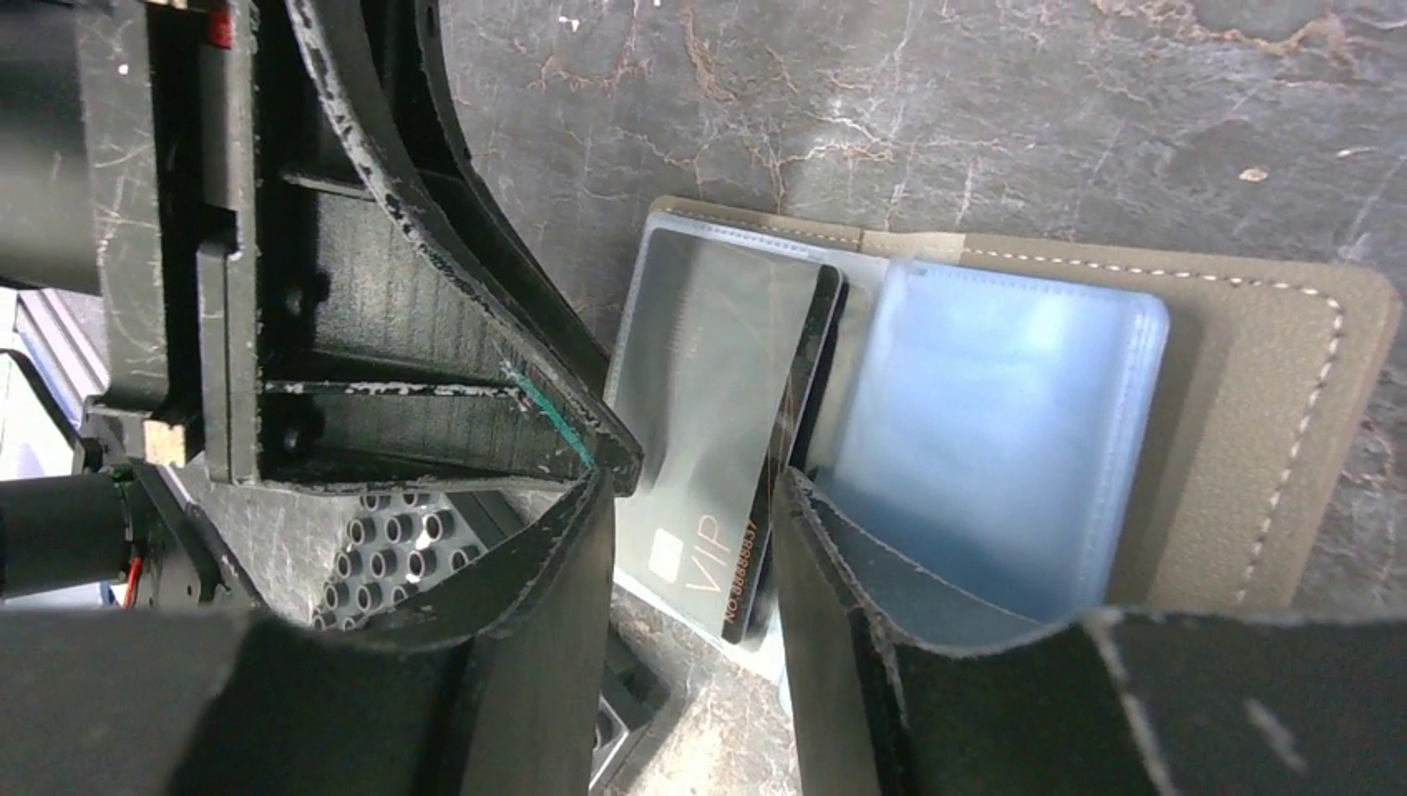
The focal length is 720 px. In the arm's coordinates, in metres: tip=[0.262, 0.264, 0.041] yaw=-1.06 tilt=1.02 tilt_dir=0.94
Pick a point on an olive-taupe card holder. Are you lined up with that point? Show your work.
Olive-taupe card holder: pixel (1281, 324)
Spot straight below the gripper: (736, 473)
Offset right in the image: about 0.099 m
Offset up in the image: about 0.029 m
Image right, in the arm's axes = (cos(yaw), sin(yaw)) = (cos(-1.06), sin(-1.06)) = (0.489, -0.872)
Image up, in the arm's axes = (-sin(yaw), cos(yaw)) = (0.872, 0.489)
Move = offset right * image right + offset up * image up = 0.099 * (0.489, -0.872) + 0.029 * (0.872, 0.489) = (0.074, -0.072) m
Goal = tip + move = (0.262, 0.264) + (0.074, -0.072) = (0.336, 0.192) m
Length of the move = sqrt(0.074^2 + (-0.072)^2) = 0.103 m
Lined up (within 0.02 m)? 0.103 >= 0.02, so no
